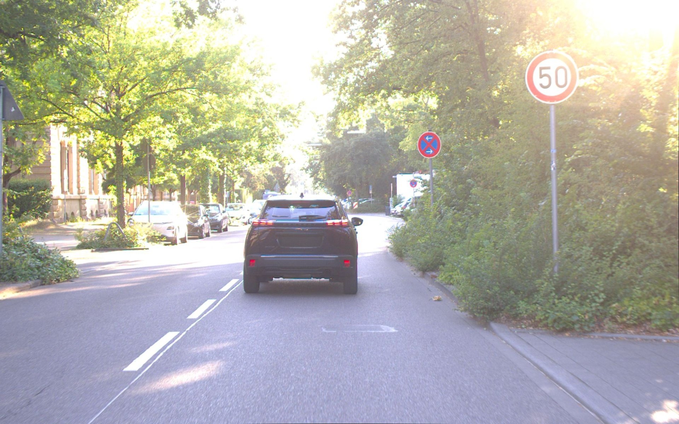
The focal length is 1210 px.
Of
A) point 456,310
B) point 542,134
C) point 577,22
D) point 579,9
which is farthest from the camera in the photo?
point 579,9

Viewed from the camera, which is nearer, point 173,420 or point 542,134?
point 173,420

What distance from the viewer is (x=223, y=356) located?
36.9 ft

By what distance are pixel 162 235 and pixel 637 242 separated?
91.9 ft

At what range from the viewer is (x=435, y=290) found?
19572mm

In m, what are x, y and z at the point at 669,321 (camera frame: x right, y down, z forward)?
(3.33, 1.13, 12.13)

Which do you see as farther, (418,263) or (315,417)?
(418,263)

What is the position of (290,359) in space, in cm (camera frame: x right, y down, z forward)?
(-42, 139, 1110)

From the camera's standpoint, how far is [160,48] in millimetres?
36635

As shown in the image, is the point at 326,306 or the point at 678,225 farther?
the point at 326,306

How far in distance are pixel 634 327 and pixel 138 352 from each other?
507 cm

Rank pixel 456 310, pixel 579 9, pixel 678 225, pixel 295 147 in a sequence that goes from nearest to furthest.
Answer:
pixel 678 225 < pixel 456 310 < pixel 579 9 < pixel 295 147

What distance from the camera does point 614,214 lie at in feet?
55.2

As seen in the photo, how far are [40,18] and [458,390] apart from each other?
53.8 feet

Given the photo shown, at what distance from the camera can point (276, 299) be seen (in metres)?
17.8

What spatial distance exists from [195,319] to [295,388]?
17.6ft

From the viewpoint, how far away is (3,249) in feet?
70.9

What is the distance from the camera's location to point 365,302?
57.0 feet

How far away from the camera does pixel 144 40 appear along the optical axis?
37529 millimetres

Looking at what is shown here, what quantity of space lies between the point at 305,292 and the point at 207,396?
387 inches

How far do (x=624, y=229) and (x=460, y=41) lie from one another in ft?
49.1

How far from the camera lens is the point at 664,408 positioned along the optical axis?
8290 mm

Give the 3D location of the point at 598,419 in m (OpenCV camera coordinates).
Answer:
(1.79, 1.44, 8.31)
